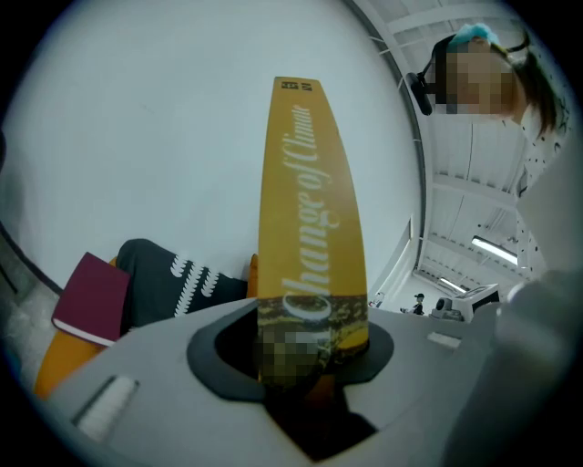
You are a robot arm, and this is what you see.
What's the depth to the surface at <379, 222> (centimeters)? 109.6 cm
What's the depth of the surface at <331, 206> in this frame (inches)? 2.9 in
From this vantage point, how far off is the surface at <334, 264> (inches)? 2.6 in
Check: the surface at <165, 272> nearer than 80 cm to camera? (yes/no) yes
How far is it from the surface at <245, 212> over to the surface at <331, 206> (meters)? 0.473 m
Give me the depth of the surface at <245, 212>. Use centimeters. 50.1 cm
